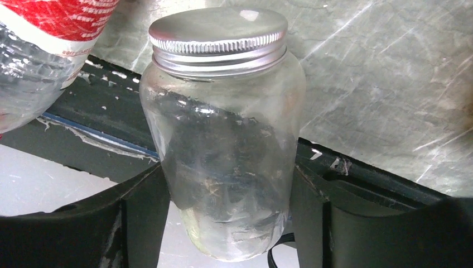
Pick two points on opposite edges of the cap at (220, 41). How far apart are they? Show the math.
Real size ≈ 4.7 cm
Endpoints: (153, 46), (283, 37)
Apparent size = √((283 - 153)² + (46 - 37)²) = 130 px
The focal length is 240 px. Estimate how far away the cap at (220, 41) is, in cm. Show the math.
Depth = focal length × real size / apparent size = 240 × 4.7 / 130 = 8.7 cm
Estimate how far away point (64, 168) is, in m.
0.225
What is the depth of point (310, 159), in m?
0.178
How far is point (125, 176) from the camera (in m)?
0.214
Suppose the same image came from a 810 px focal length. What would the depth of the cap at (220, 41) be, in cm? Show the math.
Depth = focal length × real size / apparent size = 810 × 4.7 / 130 = 29.3 cm
